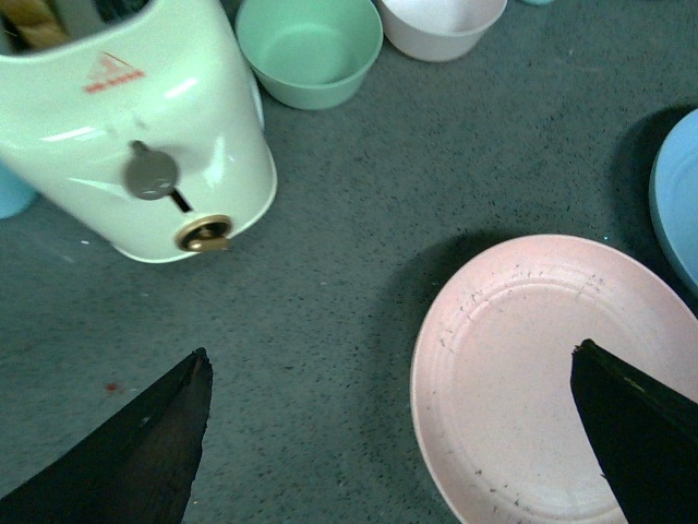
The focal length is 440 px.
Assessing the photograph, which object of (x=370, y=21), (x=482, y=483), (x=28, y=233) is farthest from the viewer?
(x=370, y=21)

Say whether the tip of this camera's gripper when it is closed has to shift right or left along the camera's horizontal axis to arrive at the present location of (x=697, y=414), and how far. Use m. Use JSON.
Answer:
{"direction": "right", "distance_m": 0.051}

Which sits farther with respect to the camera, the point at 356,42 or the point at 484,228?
the point at 356,42

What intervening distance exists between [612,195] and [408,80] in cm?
20.7

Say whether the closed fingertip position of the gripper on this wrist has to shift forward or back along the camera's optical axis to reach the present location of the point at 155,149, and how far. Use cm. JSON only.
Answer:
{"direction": "forward", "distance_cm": 9.7}

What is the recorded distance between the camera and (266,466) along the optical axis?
29.0 cm

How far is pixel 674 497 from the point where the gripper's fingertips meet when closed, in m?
0.057

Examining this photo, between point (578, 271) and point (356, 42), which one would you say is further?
point (356, 42)

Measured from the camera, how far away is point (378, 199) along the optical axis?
0.358 metres

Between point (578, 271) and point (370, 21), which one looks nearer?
point (578, 271)

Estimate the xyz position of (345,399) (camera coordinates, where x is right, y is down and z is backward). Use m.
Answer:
(-0.002, 0.092, -0.307)

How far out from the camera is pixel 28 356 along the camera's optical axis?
11.85 inches

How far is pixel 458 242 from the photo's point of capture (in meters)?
0.351

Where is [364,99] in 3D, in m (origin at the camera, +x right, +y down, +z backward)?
(0.015, -0.151, -0.389)

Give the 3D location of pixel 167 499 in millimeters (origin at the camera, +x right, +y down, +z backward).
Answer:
(-34, 43, -81)

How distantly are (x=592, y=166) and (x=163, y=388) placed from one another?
40.7 centimetres

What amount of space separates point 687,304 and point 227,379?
367 millimetres

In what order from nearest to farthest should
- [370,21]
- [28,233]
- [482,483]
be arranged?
[482,483] → [28,233] → [370,21]

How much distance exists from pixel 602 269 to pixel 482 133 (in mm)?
152

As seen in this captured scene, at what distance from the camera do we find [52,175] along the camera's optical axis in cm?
19.6

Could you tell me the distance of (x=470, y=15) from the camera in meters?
0.406

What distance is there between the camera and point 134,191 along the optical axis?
19.0cm

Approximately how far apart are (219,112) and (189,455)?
16.9cm

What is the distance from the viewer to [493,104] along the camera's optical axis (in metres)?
0.397

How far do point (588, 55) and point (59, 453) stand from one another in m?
0.556

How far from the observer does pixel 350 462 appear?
0.294m

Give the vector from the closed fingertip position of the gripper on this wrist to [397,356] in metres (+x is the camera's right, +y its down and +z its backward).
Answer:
(0.027, 0.043, -0.219)
